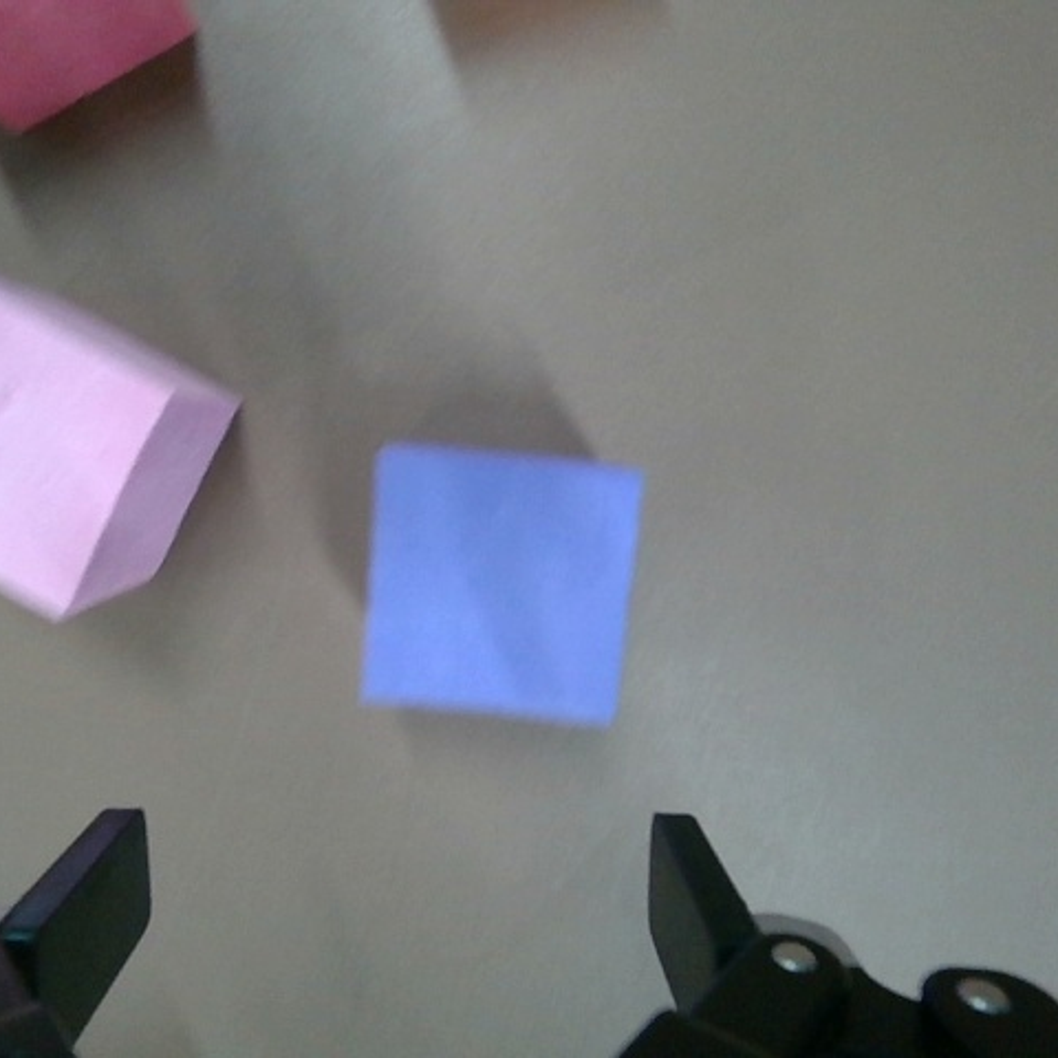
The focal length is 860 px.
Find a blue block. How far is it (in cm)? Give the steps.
Location: (501, 549)
Endpoints: (486, 713), (512, 454)
Size in pixels = √((512 - 486)² + (713 - 454)²) = 260 px
Actual size ≈ 5.9 cm
Depth = focal length · actual size / size in pixels = 860 · 5.9 / 260 = 19.5 cm
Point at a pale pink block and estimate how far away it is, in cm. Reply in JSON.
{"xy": [31, 446], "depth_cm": 19.3}
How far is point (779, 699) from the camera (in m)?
0.260
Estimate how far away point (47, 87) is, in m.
0.228
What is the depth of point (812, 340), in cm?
24.6
